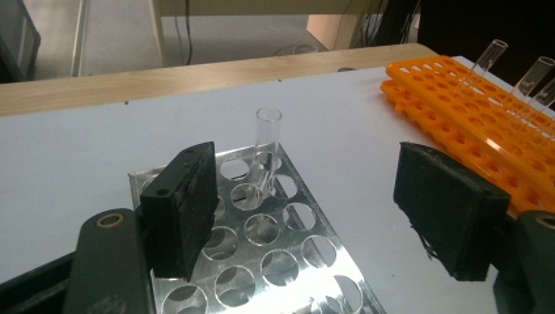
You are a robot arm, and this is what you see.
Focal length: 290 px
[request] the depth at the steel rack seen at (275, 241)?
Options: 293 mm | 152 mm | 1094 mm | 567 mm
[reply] 152 mm
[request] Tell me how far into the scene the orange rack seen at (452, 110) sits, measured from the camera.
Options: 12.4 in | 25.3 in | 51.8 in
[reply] 12.4 in
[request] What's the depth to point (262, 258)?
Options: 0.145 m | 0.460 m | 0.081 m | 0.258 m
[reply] 0.145 m
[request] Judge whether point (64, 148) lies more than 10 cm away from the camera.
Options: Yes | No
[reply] Yes
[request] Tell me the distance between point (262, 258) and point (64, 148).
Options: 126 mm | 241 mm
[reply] 241 mm
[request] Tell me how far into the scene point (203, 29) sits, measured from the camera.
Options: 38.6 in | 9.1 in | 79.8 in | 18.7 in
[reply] 79.8 in
